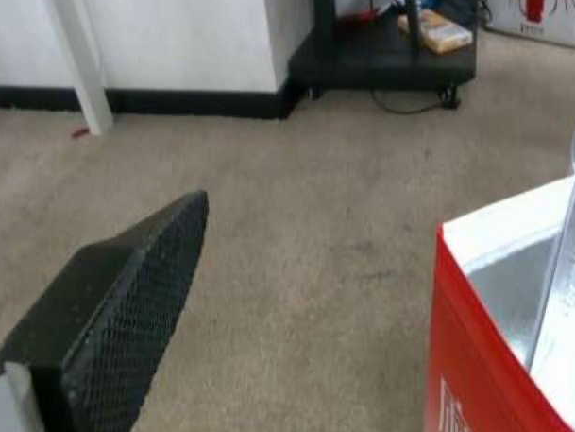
Depth estimate for the spot at pixel (417, 178), please. 0.78 m
I'm trying to tell which is farther from the camera, the spot at pixel (115, 418) or the spot at pixel (6, 121). the spot at pixel (6, 121)
Tell me if the spot at pixel (318, 156) is beyond 0.43 m from the camera. Write 1 for yes and 0 for no. 1
